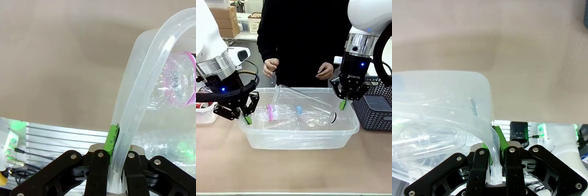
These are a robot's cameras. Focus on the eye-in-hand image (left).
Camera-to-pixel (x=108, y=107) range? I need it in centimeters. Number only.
36
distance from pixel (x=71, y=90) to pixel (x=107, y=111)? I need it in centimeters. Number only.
9
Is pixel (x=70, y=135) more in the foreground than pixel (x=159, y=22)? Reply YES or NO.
NO
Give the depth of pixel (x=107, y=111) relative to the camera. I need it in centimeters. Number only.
36
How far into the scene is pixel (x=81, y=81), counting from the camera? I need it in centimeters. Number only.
33
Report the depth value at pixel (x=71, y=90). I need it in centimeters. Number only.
33
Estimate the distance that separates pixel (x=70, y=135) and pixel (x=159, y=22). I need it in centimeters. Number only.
43
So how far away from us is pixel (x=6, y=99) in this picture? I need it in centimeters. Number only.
32
